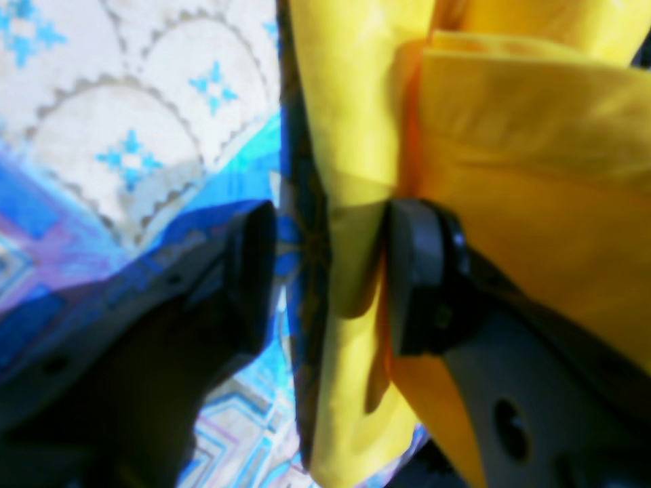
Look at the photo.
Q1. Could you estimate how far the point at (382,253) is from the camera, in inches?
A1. 4.7

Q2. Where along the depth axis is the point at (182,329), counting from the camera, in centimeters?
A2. 7.7

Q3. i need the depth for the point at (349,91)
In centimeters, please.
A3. 10.3

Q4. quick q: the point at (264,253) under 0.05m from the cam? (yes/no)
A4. no

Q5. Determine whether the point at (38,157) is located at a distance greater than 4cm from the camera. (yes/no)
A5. yes

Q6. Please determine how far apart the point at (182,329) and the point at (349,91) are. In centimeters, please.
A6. 7.5

